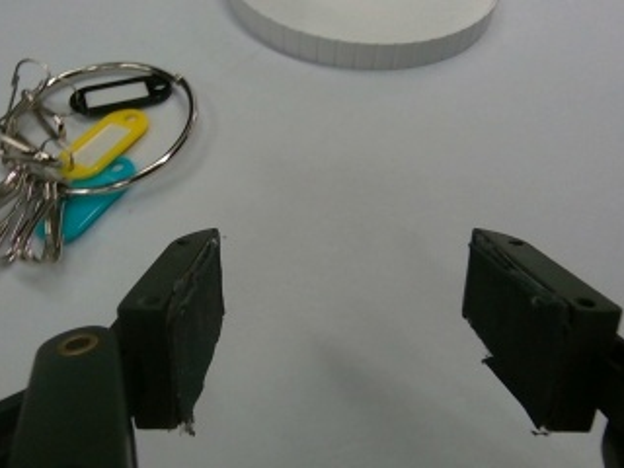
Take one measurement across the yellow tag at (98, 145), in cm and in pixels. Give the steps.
Real size ≈ 4.6 cm
Edge pixels: (63, 175), (141, 112)
Apparent size = √((141 - 63)² + (175 - 112)²) = 100 px
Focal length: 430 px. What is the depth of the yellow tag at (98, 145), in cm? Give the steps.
Distance from the camera = focal length × real size / apparent size = 430 × 4.6 / 100 = 19.8 cm
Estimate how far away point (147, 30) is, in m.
0.24
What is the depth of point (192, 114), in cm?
18.9
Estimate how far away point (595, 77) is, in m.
0.23
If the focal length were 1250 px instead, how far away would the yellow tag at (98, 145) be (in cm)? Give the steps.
Distance from the camera = focal length × real size / apparent size = 1250 × 4.6 / 100 = 57.5 cm
